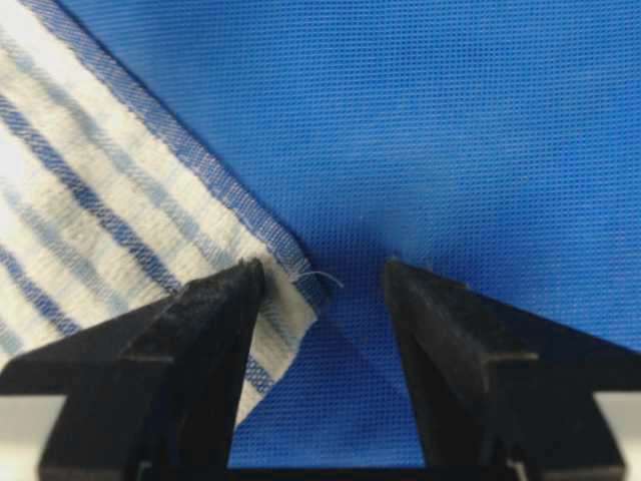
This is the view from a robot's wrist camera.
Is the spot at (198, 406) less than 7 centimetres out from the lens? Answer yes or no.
no
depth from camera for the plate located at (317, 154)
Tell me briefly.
I'd need a view that shows the plate, and this one doesn't.
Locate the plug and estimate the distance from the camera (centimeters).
I can't answer that: there isn't a plug in the photo.
